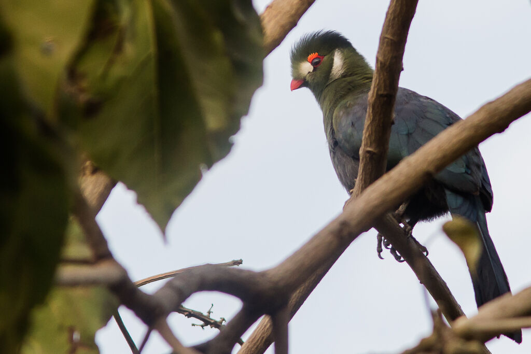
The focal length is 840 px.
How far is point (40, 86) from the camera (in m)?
0.352
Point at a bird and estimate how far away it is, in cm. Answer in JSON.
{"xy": [407, 135], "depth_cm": 86.2}
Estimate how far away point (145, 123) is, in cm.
38.4
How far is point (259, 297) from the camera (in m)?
0.413
